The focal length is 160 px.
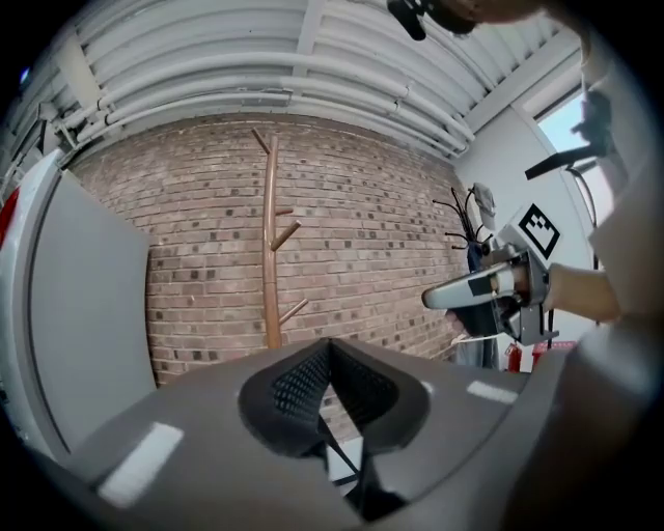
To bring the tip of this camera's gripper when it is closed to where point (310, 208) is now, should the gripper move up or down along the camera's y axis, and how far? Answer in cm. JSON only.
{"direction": "up", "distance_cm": 34.2}

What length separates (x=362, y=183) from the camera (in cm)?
92.2

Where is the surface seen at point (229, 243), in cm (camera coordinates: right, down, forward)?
(-45.6, -9.8, 62.7)

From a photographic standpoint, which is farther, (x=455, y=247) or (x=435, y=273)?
(x=435, y=273)

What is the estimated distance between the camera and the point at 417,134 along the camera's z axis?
44.47 inches

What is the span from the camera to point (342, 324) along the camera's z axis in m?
0.704

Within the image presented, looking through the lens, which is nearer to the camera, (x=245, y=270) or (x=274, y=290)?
(x=274, y=290)

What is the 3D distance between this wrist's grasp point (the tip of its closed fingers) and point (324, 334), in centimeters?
61.9

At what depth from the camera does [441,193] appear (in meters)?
1.220

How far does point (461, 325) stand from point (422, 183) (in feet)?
4.625

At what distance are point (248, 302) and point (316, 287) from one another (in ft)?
1.000

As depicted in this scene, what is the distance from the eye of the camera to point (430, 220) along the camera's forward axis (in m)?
1.056

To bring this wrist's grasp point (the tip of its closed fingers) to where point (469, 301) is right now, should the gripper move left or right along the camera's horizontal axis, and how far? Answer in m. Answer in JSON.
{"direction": "right", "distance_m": 0.139}

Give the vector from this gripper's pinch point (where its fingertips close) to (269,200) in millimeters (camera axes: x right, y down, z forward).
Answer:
(-172, -223, 269)

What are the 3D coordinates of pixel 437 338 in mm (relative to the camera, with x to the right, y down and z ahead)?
(695, 486, 860)

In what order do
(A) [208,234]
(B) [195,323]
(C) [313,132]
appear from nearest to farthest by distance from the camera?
(B) [195,323] < (A) [208,234] < (C) [313,132]

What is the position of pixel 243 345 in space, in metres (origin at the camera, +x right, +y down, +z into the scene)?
(-0.369, 0.339, 0.561)

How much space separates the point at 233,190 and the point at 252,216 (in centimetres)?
19.0

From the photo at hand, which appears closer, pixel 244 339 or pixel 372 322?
pixel 244 339

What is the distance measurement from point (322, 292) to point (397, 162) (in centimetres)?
121.9

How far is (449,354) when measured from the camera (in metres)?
0.871

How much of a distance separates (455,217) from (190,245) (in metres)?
1.962

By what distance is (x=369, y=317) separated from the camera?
750mm

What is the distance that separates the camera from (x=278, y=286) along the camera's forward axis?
0.654 metres

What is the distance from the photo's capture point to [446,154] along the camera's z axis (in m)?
1.476

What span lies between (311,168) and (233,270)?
70.2 cm

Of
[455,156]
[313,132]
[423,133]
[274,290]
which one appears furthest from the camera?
[455,156]
